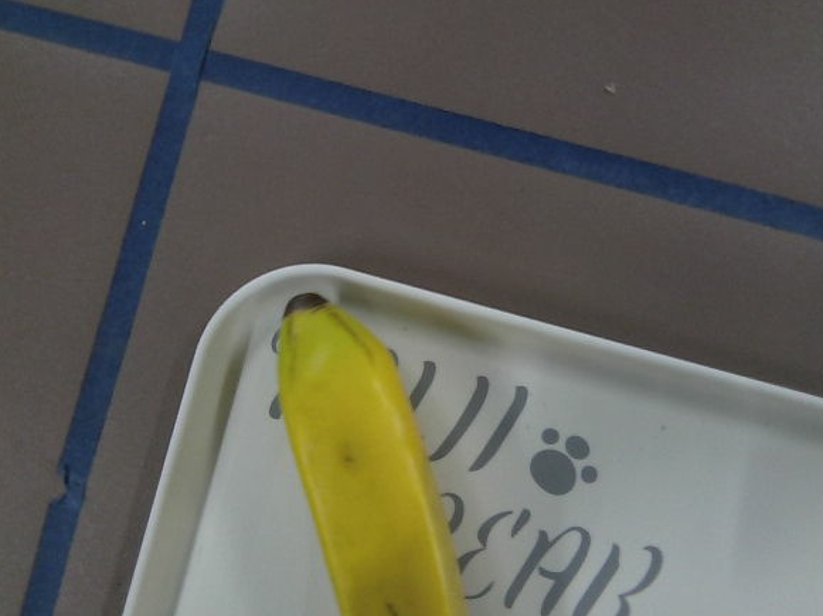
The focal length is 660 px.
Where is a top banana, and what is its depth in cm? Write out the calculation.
Location: (346, 409)
Edges: (308, 494), (427, 460)
Apparent size = sqrt((427 - 308)**2 + (494 - 460)**2) = 124 px
Actual size ~ 3.0 cm
Distance = focal length * actual size / apparent size = 660 * 3.0 / 124 = 16.0 cm
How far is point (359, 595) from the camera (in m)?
0.159
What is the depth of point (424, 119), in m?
0.200
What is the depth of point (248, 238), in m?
0.201
